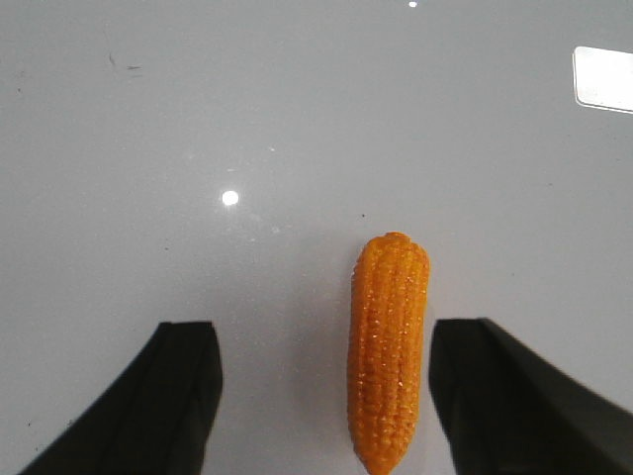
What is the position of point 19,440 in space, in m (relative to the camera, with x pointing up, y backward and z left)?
(-0.124, -0.284, 0.170)

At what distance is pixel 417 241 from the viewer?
0.347m

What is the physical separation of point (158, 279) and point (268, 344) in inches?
3.45

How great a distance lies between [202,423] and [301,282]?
23.4 cm

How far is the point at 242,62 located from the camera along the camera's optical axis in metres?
0.425

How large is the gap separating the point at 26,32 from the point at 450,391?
488 mm

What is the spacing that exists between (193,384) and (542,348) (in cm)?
28.3

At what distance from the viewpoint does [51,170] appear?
369mm

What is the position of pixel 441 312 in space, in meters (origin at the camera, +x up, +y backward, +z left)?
(-0.057, -0.323, -0.085)

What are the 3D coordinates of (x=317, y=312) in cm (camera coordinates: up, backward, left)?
(-5.7, -32.2, -0.3)

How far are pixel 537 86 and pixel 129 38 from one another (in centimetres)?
35.8

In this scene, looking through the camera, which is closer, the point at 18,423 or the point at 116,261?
the point at 18,423

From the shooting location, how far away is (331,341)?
313mm

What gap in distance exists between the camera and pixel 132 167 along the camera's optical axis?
0.372 meters

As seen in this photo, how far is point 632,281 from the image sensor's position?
13.21 inches

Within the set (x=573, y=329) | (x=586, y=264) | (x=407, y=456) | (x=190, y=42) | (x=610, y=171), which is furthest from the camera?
(x=190, y=42)

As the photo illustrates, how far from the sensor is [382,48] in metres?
0.436

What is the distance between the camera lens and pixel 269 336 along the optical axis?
0.314 m

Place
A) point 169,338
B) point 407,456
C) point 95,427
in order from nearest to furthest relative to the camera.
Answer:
point 95,427 → point 169,338 → point 407,456

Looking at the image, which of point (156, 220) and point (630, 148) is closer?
point (156, 220)

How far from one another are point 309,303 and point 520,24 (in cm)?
33.2

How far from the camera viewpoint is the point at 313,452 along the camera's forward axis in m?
0.283

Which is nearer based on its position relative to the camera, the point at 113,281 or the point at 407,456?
the point at 407,456
